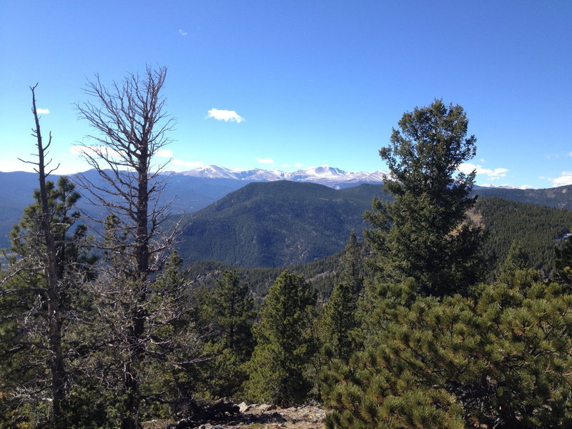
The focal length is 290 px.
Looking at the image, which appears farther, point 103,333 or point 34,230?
point 34,230

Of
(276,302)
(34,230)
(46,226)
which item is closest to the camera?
(46,226)

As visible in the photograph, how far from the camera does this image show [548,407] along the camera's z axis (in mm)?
5270

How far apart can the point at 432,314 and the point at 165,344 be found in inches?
296

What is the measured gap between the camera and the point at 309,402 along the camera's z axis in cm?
1639

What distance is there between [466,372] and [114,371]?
28.0ft

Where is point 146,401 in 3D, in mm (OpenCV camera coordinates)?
(-4079, 5483, 8555)

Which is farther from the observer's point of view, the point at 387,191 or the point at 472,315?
the point at 387,191

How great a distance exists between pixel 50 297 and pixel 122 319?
178 centimetres

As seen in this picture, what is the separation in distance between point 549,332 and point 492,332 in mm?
878

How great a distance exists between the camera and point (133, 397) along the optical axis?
7.99m

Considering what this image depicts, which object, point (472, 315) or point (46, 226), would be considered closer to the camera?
point (472, 315)

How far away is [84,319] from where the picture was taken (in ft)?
27.3

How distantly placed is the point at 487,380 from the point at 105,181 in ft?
36.4

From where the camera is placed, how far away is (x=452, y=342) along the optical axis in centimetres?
535

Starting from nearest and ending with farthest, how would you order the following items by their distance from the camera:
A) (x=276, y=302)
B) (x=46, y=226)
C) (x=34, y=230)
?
(x=46, y=226)
(x=34, y=230)
(x=276, y=302)

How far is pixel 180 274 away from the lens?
515 inches

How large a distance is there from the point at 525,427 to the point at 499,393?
106 cm

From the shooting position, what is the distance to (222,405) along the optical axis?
484 inches

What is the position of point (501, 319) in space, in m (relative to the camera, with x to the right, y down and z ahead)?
(4.06, 1.97, 5.49)

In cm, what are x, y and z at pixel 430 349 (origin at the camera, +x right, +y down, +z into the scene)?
(276, 257, 555)

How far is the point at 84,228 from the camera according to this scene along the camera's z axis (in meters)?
16.3

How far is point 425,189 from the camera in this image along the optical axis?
43.0ft
